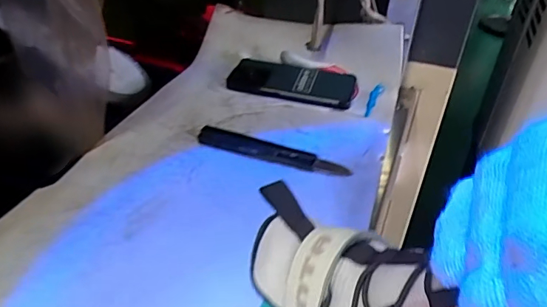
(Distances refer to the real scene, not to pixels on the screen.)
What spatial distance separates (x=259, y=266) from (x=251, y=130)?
12.54 inches

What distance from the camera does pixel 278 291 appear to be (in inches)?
8.63

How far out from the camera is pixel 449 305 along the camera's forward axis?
0.518ft

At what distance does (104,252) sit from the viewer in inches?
14.31

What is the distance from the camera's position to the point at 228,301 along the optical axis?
0.33 meters

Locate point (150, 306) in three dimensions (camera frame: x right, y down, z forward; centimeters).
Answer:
(-8.9, 11.1, 32.6)

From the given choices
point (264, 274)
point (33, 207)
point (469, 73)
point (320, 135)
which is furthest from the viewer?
point (469, 73)

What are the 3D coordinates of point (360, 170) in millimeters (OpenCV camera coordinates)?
(92, 18, 475)

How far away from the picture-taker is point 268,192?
240 mm

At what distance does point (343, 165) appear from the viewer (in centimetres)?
48.1

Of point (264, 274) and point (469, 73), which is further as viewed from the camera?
point (469, 73)

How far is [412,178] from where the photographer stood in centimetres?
73.2

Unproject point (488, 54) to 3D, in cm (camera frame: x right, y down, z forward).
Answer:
(46.0, -21.2, 96.0)

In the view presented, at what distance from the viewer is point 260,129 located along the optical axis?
53.7 centimetres

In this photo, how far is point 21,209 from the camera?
15.57 inches

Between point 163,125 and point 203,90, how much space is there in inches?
3.84

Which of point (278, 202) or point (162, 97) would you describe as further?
point (162, 97)

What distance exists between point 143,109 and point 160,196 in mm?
166

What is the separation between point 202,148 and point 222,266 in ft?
0.55

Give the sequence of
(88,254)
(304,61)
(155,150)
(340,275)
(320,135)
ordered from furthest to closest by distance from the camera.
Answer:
(304,61) → (320,135) → (155,150) → (88,254) → (340,275)

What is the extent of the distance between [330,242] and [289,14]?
53.5cm

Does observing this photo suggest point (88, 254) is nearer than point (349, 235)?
No

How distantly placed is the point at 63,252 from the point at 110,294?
59 millimetres
